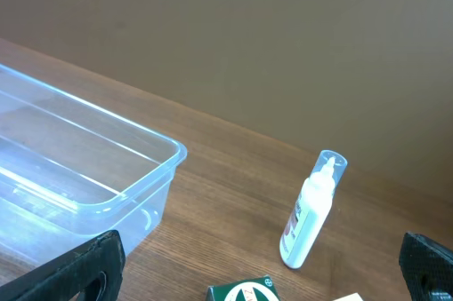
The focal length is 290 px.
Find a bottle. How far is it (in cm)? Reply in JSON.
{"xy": [312, 207], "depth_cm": 29.5}
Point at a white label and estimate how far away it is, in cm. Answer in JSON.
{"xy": [295, 225], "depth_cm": 32.0}
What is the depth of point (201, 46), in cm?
58.5
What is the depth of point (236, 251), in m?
0.330
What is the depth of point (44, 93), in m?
0.320
